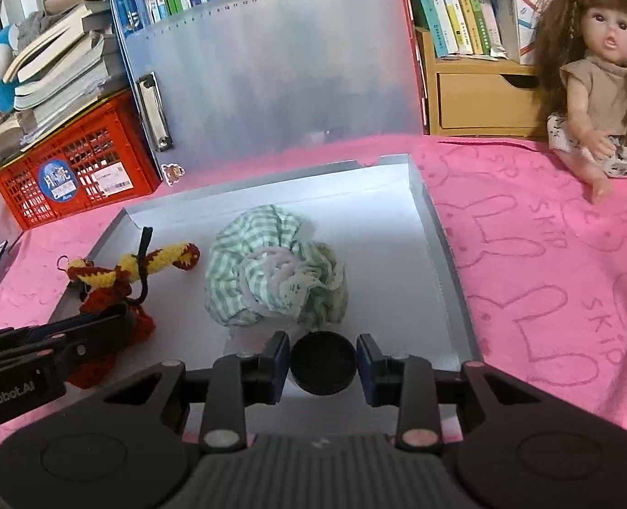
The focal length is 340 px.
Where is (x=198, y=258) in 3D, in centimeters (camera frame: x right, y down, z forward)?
(-9.6, 0.3, 27.2)

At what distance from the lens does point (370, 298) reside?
0.689ft

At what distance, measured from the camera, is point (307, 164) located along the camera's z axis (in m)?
0.353

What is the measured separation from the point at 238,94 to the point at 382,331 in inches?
11.94

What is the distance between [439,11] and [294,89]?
21.2cm

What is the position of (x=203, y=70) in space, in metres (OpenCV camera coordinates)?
(-0.126, -0.208, 0.331)

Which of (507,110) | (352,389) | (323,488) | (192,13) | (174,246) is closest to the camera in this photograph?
(323,488)

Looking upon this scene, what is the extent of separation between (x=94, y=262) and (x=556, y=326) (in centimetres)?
37.0

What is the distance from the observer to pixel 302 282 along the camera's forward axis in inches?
6.46

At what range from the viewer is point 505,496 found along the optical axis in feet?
0.119

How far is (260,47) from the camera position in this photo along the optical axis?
0.317m

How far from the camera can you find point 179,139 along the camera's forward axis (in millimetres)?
368

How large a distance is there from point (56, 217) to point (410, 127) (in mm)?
578

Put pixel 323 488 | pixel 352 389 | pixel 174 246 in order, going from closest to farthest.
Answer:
1. pixel 323 488
2. pixel 352 389
3. pixel 174 246

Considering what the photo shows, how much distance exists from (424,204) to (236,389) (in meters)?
0.204

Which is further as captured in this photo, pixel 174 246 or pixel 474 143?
pixel 474 143

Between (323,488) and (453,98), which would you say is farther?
(453,98)

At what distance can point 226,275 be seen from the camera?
0.625ft

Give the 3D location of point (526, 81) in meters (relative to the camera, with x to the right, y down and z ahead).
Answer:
(0.249, -0.205, 0.304)

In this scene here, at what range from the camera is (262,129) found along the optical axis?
14.67 inches

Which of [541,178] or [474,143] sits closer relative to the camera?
[541,178]

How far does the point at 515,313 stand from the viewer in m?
0.179

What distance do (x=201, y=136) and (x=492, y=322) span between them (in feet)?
1.170
